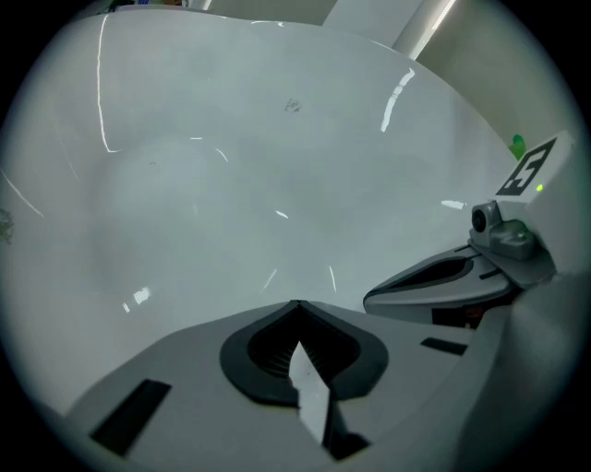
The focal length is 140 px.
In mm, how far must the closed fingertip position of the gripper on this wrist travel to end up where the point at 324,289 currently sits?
162

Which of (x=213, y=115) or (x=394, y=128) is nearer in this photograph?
(x=394, y=128)

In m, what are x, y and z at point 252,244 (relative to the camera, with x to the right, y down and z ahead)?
(-0.080, 0.019, 0.253)

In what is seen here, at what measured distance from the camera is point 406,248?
0.216 meters

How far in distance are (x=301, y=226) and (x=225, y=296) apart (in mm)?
194

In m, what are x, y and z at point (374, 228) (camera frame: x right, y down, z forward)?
(0.152, -0.012, 0.247)

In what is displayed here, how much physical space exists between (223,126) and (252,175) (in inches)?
8.64

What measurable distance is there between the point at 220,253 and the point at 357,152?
308 mm

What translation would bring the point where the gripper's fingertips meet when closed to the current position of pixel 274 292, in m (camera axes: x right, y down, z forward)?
(-0.044, 0.048, 0.121)

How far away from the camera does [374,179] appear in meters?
0.223

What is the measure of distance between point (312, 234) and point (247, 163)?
228 mm

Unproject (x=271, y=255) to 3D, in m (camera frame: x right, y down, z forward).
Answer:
(-0.044, 0.040, 0.255)

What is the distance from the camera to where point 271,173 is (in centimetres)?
29.8

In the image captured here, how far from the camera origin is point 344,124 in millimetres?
212

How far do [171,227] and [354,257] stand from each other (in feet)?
1.217

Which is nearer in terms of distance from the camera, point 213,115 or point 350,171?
point 350,171

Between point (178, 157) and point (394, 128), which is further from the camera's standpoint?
point (178, 157)

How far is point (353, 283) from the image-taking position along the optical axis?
254 millimetres

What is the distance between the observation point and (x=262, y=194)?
0.960 ft

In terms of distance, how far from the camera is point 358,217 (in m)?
0.260

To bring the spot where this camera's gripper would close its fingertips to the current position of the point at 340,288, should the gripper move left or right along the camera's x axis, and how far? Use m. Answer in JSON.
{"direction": "right", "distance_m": 0.080}

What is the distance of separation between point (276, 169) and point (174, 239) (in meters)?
0.261

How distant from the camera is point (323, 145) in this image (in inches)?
9.85

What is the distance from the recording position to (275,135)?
0.291 metres

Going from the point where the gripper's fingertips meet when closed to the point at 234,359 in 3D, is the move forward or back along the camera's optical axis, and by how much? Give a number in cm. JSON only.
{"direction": "back", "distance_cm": 6.8}
